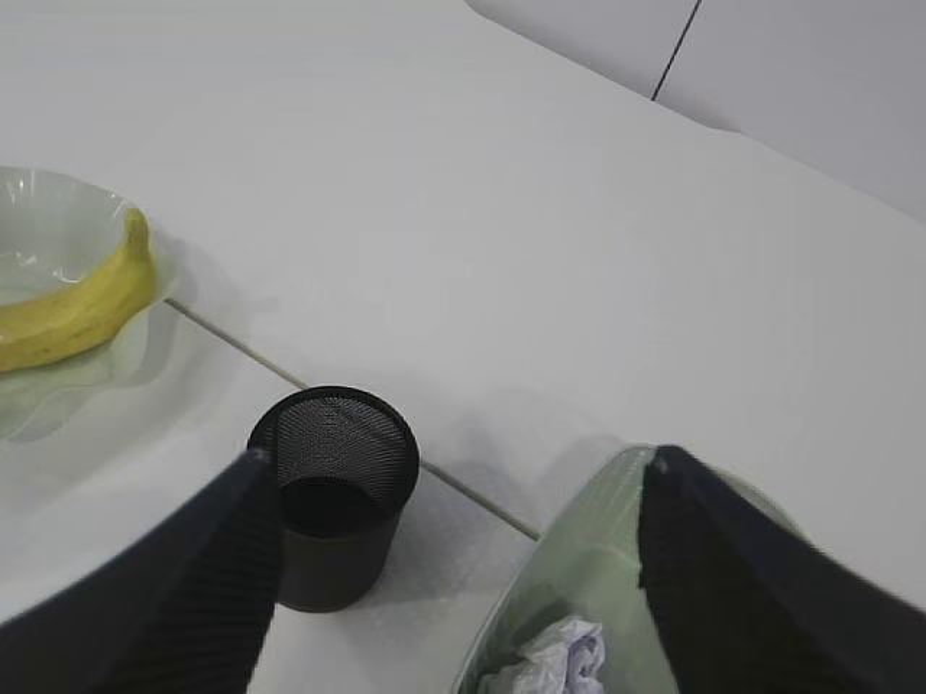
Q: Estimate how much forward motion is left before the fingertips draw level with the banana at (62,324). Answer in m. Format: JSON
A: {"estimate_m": 0.309}
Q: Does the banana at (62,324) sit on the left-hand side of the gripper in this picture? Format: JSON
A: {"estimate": true}
